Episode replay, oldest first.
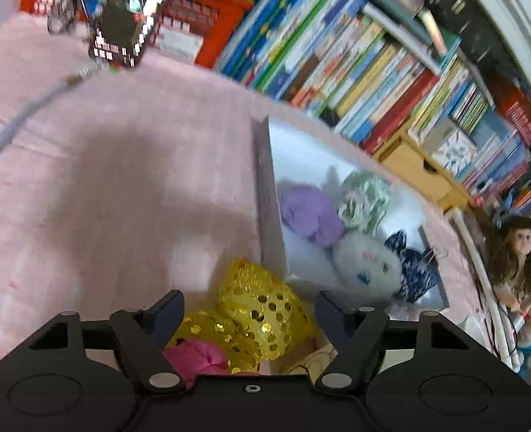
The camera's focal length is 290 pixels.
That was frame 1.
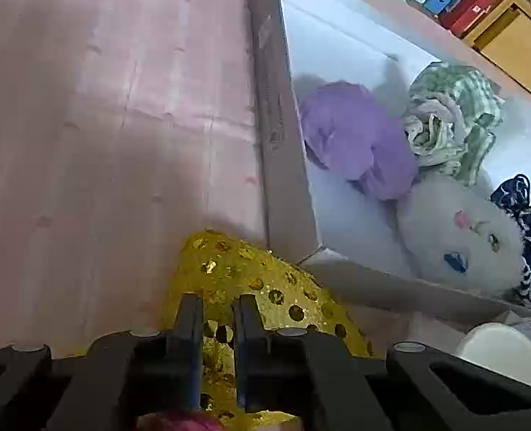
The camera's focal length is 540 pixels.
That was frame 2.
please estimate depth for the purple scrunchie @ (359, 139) 27.7 cm
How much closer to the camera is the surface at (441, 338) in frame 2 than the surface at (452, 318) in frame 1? 13.1 cm
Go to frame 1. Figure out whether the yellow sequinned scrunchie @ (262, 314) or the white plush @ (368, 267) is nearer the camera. The yellow sequinned scrunchie
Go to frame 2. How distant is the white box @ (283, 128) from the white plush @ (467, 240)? 11.5 cm
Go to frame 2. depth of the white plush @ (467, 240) 27.3 cm
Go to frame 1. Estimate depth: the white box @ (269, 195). 28.3 cm
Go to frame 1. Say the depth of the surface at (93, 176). 21.3 cm
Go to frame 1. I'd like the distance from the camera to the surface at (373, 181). 34.2 cm
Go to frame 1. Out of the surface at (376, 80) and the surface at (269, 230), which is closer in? The surface at (269, 230)
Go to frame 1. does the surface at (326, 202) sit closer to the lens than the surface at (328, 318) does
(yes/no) No
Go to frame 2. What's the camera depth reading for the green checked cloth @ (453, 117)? 32.1 cm
